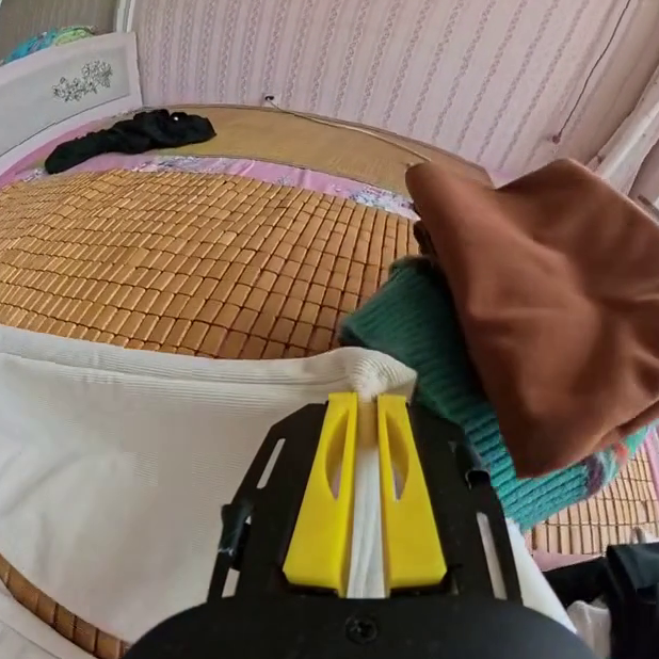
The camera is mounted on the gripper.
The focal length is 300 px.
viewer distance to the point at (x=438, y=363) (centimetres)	17.3
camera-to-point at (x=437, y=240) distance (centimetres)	20.1
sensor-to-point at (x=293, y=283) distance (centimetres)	39.6
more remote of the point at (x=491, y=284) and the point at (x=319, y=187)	point at (x=319, y=187)
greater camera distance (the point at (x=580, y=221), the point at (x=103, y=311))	point at (x=103, y=311)
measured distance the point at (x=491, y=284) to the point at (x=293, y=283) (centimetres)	27.7
